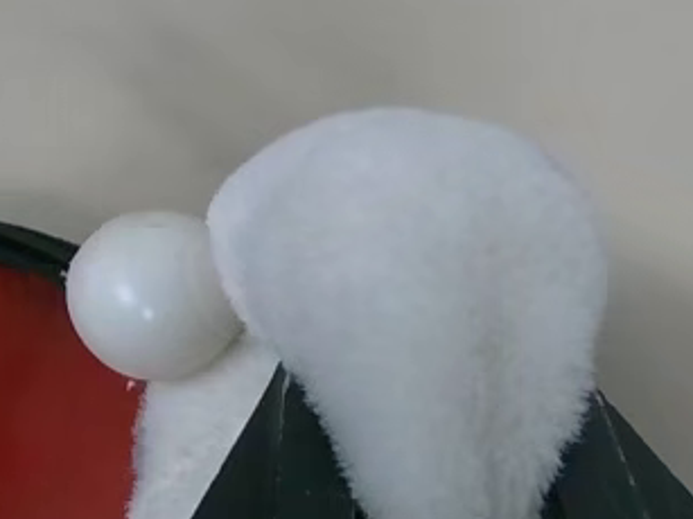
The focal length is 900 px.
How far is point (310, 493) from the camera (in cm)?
6.5
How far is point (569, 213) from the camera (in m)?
0.077
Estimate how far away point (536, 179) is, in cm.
7.8
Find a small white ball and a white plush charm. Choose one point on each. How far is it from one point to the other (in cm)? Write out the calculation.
Small white ball: pixel (150, 310), depth ≈ 9.5 cm
White plush charm: pixel (405, 253), depth ≈ 7.1 cm
Difference across the image ≈ 2.5 cm
Depth difference = 9.5 − 7.1 = 2.4 cm
Straight-line distance = √(difference across the image² + depth difference²) = √(2.5² + 2.4²) = 3.5 cm
